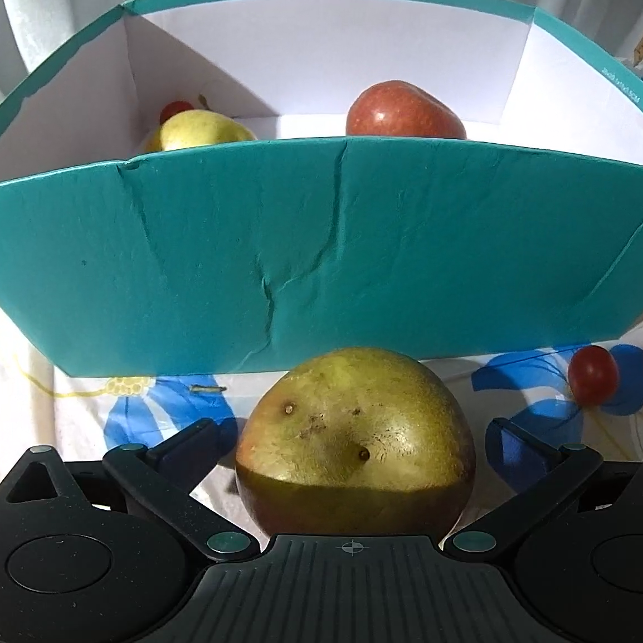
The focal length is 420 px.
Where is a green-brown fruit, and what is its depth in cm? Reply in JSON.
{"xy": [356, 437], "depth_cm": 9.8}
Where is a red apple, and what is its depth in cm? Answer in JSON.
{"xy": [406, 111], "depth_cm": 19.6}
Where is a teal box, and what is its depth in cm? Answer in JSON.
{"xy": [295, 242], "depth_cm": 10.7}
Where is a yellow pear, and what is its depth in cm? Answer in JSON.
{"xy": [201, 128], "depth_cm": 17.3}
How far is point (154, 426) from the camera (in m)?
0.153
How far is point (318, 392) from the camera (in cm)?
10.6
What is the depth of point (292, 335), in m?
0.148
